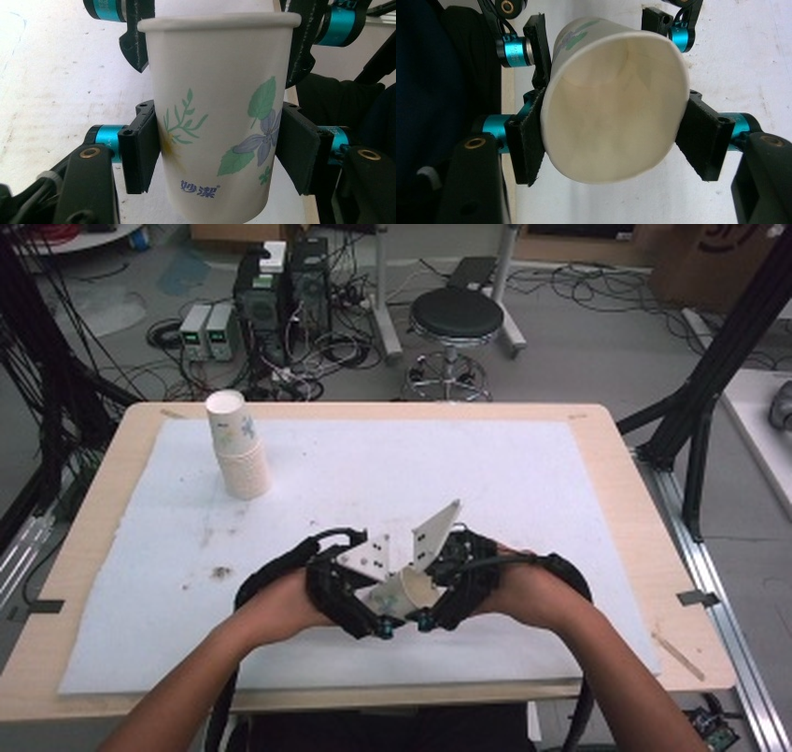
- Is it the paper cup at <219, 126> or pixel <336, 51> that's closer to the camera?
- The paper cup at <219, 126>, I think.
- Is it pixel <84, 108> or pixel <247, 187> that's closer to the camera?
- Pixel <247, 187>, I think.
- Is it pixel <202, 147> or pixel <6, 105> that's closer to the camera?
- Pixel <202, 147>, I think.
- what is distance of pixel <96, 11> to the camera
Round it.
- 3 inches or so.
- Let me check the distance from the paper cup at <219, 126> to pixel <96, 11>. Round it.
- It's about 3 inches.
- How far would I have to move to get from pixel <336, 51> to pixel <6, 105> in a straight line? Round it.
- The distance is about 45 inches.
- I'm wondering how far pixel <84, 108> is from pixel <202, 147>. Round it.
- I get 7 inches.
